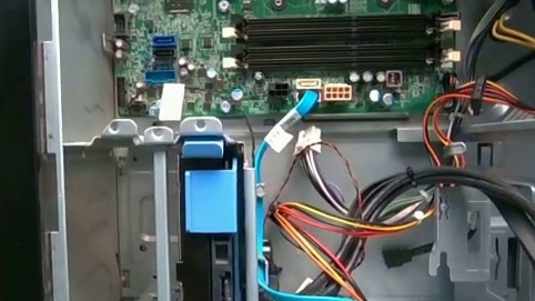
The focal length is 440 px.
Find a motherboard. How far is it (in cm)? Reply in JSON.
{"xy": [253, 1], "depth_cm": 31.2}
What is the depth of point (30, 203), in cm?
16.9
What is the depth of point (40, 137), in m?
0.172
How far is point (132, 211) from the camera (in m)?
0.340
